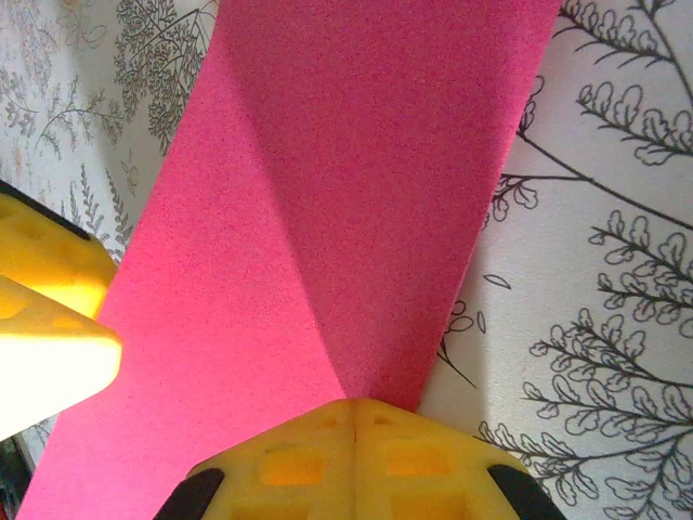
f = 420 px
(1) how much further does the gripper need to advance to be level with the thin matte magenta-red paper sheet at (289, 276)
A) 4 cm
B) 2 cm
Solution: B
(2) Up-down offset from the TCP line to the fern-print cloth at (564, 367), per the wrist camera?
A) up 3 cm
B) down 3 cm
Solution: A
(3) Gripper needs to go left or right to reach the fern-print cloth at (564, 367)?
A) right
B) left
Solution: A
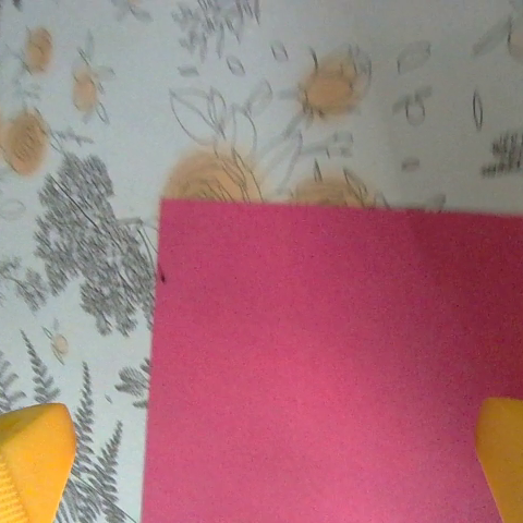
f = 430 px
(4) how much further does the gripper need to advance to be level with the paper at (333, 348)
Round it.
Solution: 3 cm
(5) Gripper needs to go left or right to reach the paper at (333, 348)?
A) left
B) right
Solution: B
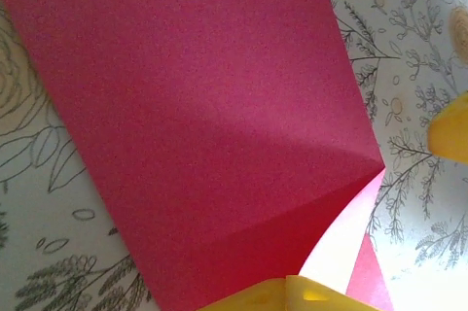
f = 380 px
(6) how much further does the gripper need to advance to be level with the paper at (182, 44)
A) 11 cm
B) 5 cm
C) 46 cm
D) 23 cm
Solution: B
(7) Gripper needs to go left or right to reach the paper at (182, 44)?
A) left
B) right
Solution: A
